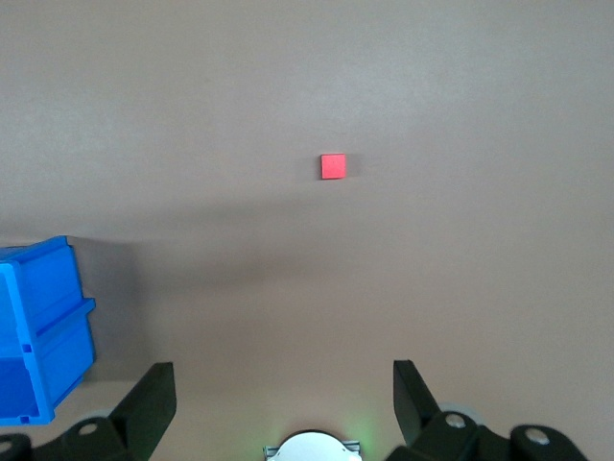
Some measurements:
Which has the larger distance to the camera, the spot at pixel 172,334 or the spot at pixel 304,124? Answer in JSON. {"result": "spot at pixel 172,334"}
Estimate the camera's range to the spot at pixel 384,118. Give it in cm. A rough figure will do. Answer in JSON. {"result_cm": 57}
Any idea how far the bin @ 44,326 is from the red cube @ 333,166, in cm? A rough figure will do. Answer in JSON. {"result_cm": 49}
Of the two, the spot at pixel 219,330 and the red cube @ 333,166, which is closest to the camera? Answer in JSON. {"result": "red cube @ 333,166"}
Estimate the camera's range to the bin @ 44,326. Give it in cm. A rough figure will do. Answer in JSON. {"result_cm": 55}
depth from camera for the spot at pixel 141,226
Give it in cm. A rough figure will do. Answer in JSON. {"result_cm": 62}
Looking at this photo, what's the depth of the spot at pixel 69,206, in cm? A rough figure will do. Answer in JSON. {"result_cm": 61}
